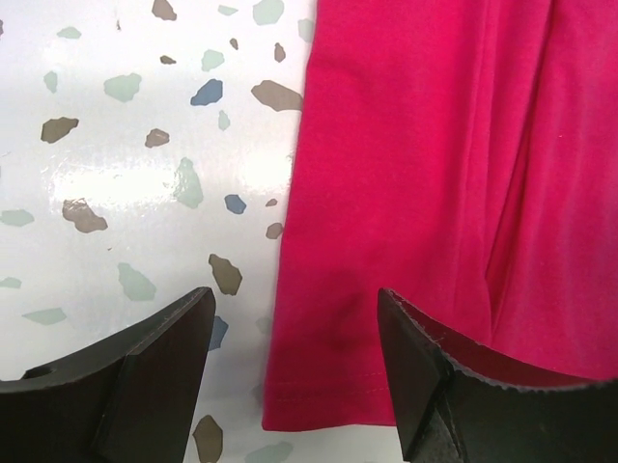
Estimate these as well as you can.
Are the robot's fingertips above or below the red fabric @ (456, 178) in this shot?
below
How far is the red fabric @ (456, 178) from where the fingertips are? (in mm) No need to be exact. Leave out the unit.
93
